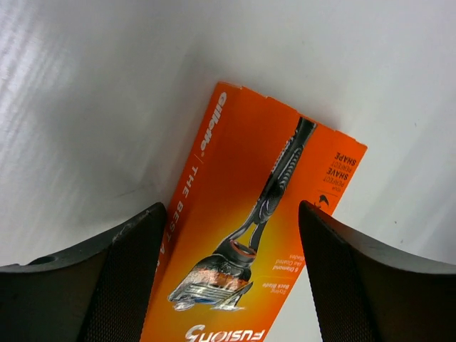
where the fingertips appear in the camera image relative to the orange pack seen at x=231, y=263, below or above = above
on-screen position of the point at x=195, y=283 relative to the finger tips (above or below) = below
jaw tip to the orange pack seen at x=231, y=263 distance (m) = 0.034
